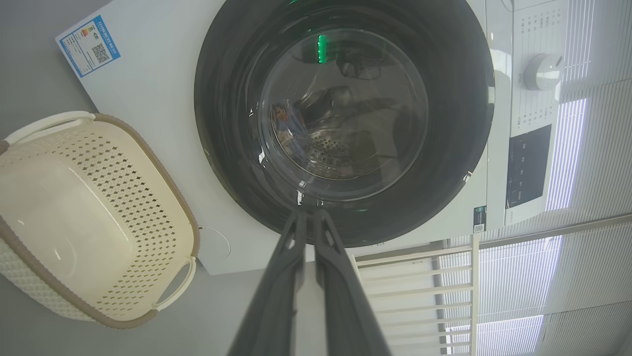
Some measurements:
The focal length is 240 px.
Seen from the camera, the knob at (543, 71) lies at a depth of 345 millimetres.
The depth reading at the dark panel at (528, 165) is 425 millimetres.
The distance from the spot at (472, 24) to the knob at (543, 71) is 146 millimetres.
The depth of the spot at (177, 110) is 432 millimetres.
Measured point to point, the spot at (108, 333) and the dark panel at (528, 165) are 795 millimetres apart.
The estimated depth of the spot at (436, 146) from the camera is 399 millimetres.
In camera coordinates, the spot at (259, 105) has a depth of 411 millimetres.
